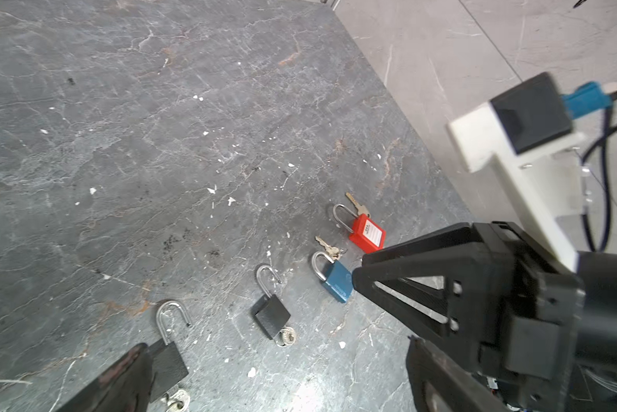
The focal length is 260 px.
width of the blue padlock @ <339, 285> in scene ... 3.7 cm
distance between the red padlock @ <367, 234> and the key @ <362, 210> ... 5.5 cm
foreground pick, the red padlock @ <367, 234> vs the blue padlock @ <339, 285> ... the blue padlock
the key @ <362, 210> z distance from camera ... 40.9 cm
